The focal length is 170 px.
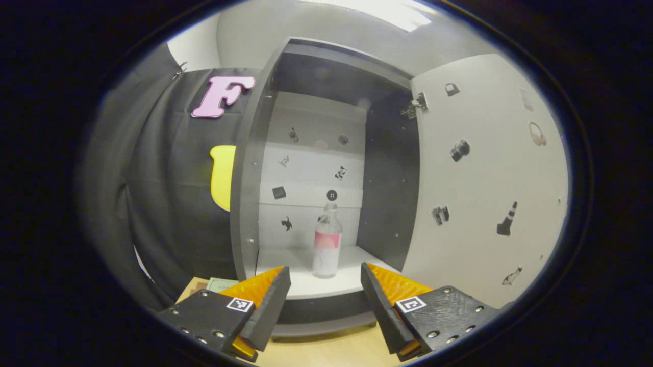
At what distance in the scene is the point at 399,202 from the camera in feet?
1.32

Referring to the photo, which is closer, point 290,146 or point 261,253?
point 261,253

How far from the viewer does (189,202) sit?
524mm

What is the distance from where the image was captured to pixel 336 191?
0.56 meters

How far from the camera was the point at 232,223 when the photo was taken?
0.590 feet

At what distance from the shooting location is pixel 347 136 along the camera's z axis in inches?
22.67

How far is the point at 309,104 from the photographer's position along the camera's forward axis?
0.53 metres

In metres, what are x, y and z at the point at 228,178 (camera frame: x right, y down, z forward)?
(-0.400, -0.038, 0.595)

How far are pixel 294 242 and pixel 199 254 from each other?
50.0 centimetres

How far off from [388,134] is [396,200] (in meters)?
0.23

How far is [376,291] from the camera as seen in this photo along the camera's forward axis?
0.292 ft

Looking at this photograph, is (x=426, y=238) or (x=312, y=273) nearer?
(x=426, y=238)

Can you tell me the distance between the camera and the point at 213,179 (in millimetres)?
570

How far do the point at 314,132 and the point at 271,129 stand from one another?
5.92 inches

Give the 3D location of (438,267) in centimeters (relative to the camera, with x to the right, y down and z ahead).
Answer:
(23.7, 19.1, 23.6)

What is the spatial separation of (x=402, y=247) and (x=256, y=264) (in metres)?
0.39

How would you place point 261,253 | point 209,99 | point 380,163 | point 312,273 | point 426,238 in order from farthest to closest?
point 209,99
point 380,163
point 261,253
point 312,273
point 426,238

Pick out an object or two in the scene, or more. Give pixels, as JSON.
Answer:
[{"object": "dark cabinet", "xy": [250, 168]}, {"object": "clear bottle", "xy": [326, 244]}, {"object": "wooden table", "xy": [331, 351]}]
